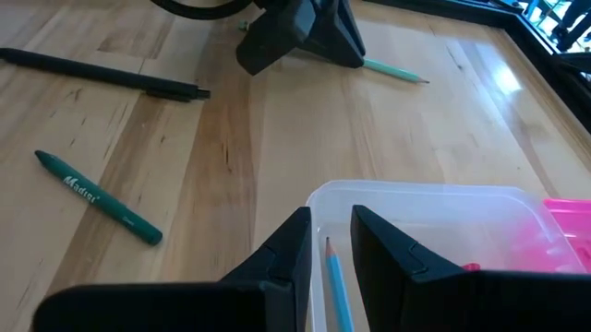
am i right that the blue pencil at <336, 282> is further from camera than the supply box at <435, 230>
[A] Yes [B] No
[B]
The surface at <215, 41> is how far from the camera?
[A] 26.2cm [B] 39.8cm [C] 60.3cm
[A]
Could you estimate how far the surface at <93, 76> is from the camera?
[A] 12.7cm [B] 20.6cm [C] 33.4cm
[B]
